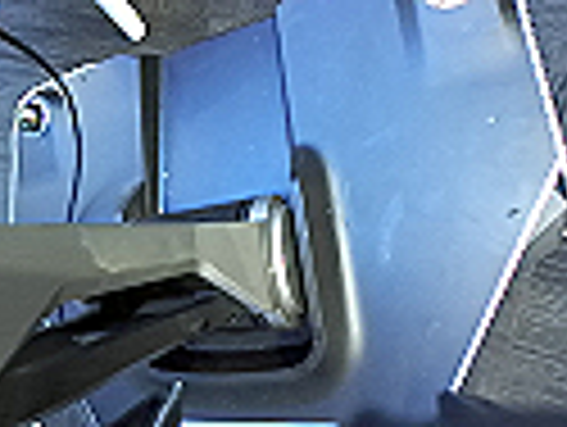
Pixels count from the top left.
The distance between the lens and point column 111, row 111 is 51.4 cm.
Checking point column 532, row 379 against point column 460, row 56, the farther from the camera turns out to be point column 532, row 379.
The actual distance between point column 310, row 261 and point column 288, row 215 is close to 5.1 cm.
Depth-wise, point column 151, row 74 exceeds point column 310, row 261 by 13.1 cm.
